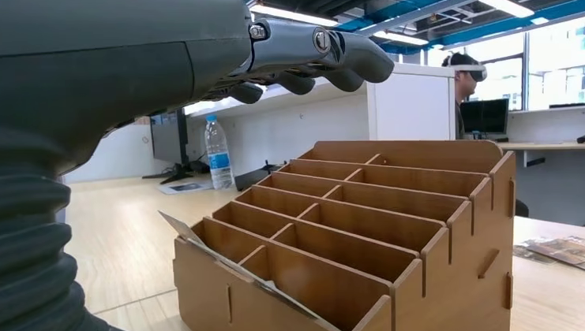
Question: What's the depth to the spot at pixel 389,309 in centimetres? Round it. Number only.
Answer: 14

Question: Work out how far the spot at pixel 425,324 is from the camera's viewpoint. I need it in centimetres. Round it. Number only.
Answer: 15

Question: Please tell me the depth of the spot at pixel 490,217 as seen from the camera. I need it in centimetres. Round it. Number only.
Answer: 18

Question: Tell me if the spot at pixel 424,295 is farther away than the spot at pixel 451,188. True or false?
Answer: false

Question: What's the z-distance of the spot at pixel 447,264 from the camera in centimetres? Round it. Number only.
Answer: 16

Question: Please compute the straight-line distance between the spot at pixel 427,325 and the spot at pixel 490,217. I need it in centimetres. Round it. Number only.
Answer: 7

